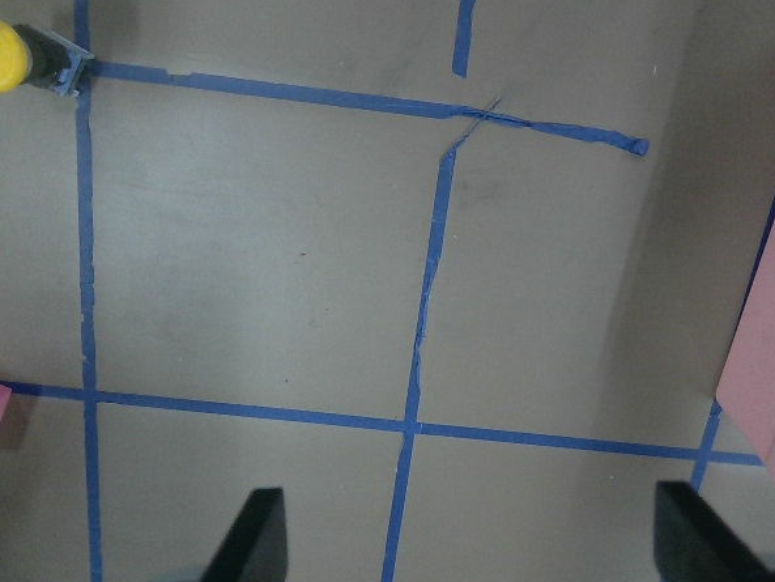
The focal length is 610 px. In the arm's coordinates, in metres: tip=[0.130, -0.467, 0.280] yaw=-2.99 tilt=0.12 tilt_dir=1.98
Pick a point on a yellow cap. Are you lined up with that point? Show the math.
Yellow cap: at (13, 47)
Spot straight below the gripper: (427, 272)
Error right in the image ~ -0.219 m
Error up in the image ~ 0.146 m
Image right, in the arm's axes = (cos(yaw), sin(yaw)) = (cos(-2.99), sin(-2.99)) = (-0.989, -0.151)
Image up, in the arm's axes = (-sin(yaw), cos(yaw)) = (0.151, -0.989)
Move = error right * image right + error up * image up = -0.219 * (-0.989, -0.151) + 0.146 * (0.151, -0.989) = (0.239, -0.111) m
Goal = tip + move = (0.130, -0.467) + (0.239, -0.111) = (0.369, -0.578) m
Distance to move = sqrt(0.239**2 + (-0.111)**2) = 0.264 m
Lined up (within 0.02 m)? 0.264 >= 0.02, so no
